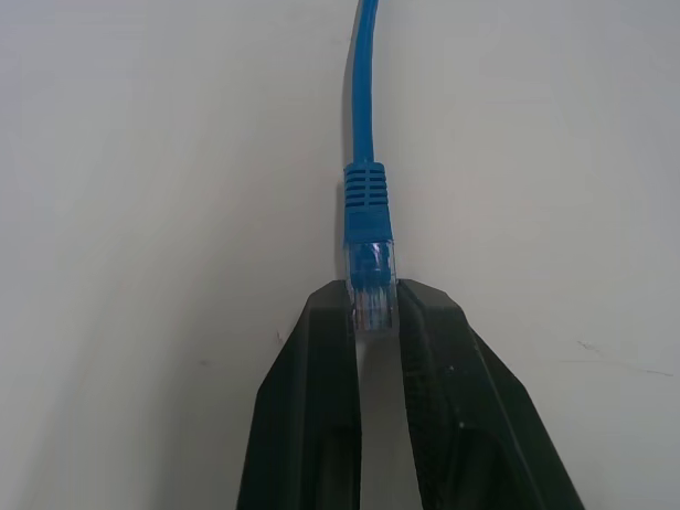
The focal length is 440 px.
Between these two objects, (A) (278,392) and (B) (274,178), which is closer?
(A) (278,392)

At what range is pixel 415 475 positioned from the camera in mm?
86

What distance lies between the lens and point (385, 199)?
3.90 inches

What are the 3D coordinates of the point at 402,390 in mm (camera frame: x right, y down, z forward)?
(14, 30, 96)

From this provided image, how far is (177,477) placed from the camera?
89mm

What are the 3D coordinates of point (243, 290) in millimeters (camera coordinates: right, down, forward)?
(-23, 9, 105)

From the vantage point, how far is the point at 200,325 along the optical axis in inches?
4.00

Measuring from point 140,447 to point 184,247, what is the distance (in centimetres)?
4.6

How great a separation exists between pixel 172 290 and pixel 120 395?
2.6 cm

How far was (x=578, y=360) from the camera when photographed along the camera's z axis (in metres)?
0.097

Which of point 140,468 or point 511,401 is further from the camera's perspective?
point 140,468

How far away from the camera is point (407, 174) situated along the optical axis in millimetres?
114

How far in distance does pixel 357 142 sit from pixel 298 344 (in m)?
0.058

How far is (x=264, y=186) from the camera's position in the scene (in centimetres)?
11.5

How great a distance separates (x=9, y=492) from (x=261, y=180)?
0.288 ft

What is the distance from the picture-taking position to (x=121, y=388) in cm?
9.6

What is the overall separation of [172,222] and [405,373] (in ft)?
0.229

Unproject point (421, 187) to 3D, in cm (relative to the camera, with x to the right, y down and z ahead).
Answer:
(2.1, -1.7, 11.3)

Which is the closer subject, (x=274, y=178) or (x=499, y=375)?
(x=499, y=375)

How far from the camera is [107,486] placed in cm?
8.8

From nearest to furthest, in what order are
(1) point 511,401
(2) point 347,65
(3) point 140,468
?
(1) point 511,401 → (3) point 140,468 → (2) point 347,65

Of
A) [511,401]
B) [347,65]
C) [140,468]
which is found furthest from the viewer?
[347,65]

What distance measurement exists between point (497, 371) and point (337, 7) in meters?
0.121
